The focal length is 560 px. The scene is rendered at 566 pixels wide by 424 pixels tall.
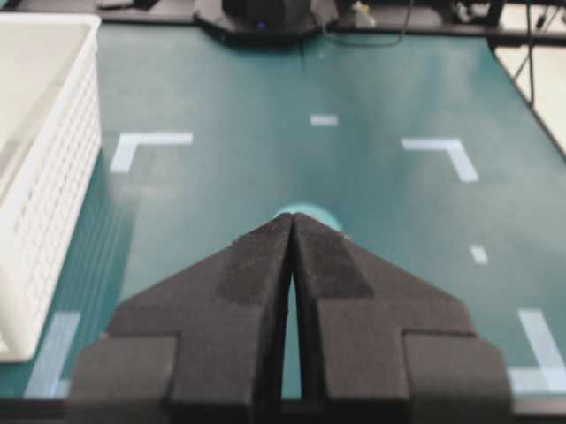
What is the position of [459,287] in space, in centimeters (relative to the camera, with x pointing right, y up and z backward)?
(14.7, -6.3, -44.4)

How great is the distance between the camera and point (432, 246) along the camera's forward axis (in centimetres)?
48.0

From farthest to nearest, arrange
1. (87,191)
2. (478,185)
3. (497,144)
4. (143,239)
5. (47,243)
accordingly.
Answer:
(497,144)
(478,185)
(87,191)
(143,239)
(47,243)

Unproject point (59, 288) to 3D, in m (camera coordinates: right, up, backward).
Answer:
(-0.161, -0.060, -0.424)

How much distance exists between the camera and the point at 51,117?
0.387m

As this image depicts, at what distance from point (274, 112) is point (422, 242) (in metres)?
0.243

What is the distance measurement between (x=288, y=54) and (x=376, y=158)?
0.253 m

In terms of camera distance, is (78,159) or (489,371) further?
(78,159)

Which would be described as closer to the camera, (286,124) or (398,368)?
(398,368)

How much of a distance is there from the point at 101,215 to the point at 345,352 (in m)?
0.446

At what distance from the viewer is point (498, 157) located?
589mm

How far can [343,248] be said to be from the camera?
0.377 feet

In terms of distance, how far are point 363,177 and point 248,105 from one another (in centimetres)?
17.5

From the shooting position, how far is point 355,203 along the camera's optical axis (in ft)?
1.701

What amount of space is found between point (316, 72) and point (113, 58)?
10.26 inches

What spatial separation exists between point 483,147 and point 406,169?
102mm

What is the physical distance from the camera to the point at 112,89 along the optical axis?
659 millimetres

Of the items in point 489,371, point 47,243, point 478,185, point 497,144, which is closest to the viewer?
point 489,371

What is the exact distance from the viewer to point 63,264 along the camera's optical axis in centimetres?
44.3

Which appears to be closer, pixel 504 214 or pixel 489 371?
pixel 489 371

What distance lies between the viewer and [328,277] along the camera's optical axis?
95mm

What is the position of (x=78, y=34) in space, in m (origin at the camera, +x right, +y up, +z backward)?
(-0.182, 0.162, -0.523)

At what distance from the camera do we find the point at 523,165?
1.902ft
